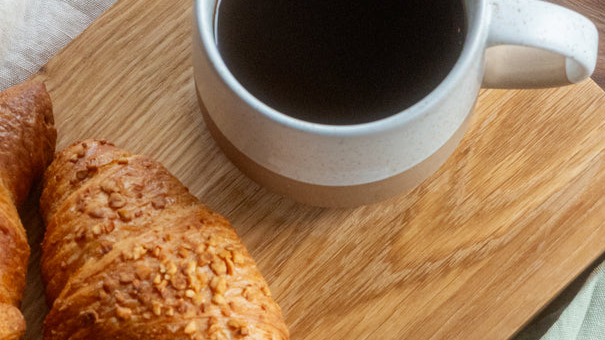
the speckled glaze mug at (x=433, y=111) distance to camera	443 mm
pixel (x=429, y=59) distance to camera	466 mm
depth to pixel (x=169, y=213)	487 mm
